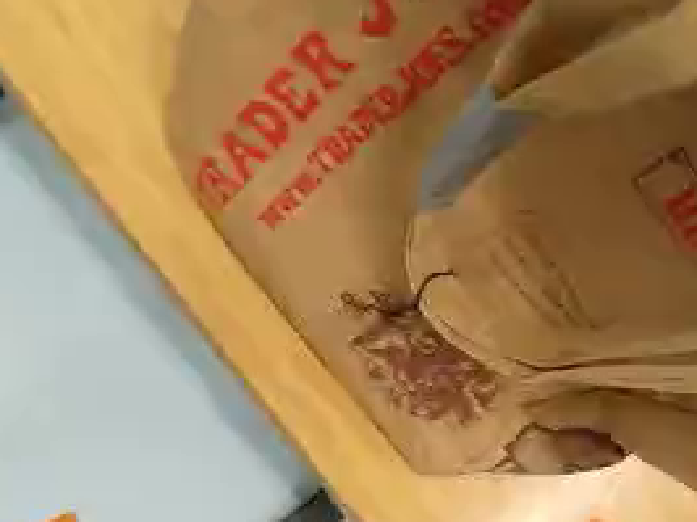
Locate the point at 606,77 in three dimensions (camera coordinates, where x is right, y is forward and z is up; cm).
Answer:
(7.2, 19.4, 4.9)

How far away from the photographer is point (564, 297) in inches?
12.46

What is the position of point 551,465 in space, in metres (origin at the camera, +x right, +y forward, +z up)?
(0.124, 0.368, -0.124)

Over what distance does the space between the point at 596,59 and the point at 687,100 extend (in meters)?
0.056

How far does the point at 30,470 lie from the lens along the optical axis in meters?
0.877

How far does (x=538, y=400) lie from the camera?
359mm

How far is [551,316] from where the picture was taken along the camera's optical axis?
31.8 centimetres

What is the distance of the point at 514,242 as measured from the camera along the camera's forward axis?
315 millimetres

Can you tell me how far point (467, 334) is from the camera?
30.2 centimetres

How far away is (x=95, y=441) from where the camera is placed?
92.3 centimetres

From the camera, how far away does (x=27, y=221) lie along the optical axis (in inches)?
37.45

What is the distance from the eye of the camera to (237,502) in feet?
3.252

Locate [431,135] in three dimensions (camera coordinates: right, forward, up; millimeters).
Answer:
(35, 293, 52)
